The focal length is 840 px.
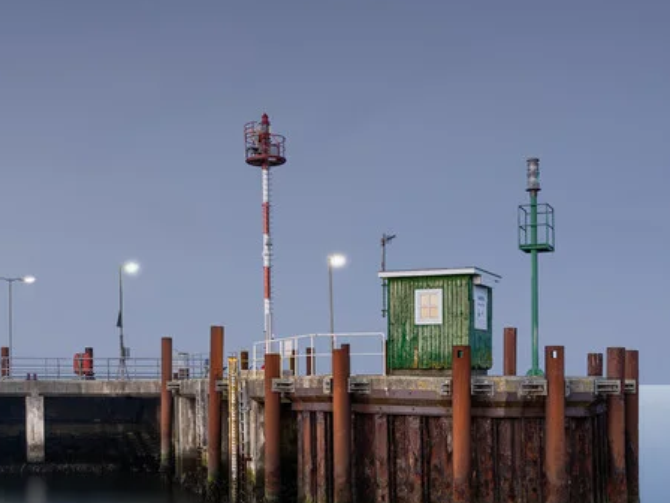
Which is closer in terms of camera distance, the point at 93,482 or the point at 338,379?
the point at 338,379

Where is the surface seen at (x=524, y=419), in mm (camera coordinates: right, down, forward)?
(4690, 4280, 21849)

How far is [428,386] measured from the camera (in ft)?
71.4

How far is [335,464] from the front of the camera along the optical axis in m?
22.3

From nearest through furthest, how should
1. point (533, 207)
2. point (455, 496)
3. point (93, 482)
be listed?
point (455, 496) → point (533, 207) → point (93, 482)

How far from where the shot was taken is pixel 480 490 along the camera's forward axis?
21676mm

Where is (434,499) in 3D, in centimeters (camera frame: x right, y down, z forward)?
(253, 641, 2192)

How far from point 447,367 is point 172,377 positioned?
17.9 metres

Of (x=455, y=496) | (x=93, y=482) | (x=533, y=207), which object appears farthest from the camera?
(x=93, y=482)

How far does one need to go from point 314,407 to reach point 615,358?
832 cm

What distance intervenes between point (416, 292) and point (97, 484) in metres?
21.3

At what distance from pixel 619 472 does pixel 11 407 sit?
115 feet

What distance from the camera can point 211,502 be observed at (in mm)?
32049

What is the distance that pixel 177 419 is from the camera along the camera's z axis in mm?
38070

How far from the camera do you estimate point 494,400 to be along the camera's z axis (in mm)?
21600

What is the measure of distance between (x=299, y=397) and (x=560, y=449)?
7074 mm

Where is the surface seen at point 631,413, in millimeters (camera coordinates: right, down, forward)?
(8425, 4740, 25445)

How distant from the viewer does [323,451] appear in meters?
23.2

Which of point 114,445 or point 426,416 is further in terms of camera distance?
point 114,445

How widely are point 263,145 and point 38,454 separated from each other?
742 inches

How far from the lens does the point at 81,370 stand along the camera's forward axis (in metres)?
41.4

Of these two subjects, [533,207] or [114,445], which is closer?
[533,207]

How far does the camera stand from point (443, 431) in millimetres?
21822
